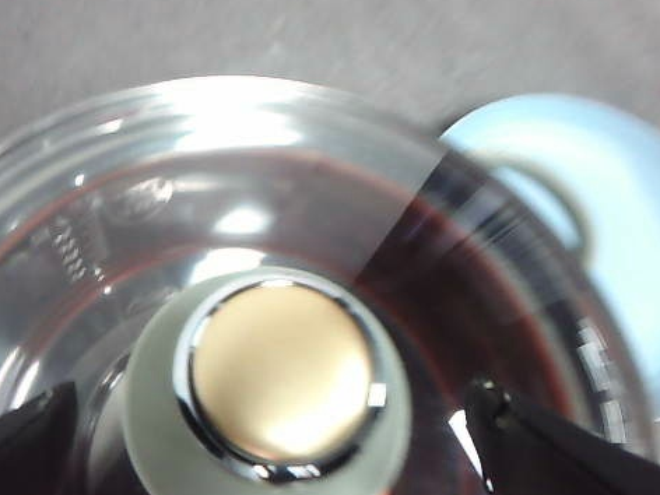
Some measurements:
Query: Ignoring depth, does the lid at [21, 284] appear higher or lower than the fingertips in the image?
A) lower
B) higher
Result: B) higher
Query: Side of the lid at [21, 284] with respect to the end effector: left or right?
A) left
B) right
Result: A) left
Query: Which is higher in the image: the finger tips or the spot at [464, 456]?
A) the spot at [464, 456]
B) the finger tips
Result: B) the finger tips
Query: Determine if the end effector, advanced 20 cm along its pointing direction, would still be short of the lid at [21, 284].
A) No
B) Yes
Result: A) No
